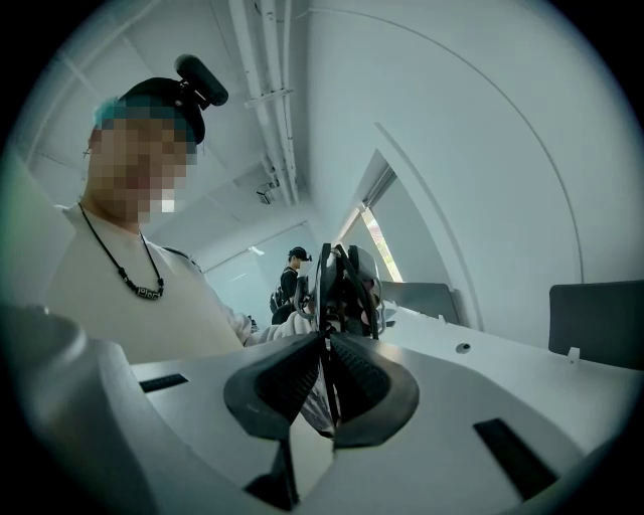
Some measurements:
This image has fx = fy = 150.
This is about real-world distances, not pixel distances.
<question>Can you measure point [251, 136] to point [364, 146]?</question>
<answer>1.9 m</answer>
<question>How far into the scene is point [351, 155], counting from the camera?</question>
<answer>1.0 m</answer>
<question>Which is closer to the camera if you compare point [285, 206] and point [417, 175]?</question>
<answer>point [417, 175]</answer>
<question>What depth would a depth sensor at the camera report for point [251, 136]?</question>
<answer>1.7 m</answer>
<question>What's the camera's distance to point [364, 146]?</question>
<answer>0.8 m</answer>
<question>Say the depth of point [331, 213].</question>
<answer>2.2 m</answer>
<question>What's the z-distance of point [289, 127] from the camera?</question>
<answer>1.3 m</answer>
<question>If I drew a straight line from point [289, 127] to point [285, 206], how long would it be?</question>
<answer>1.7 m</answer>
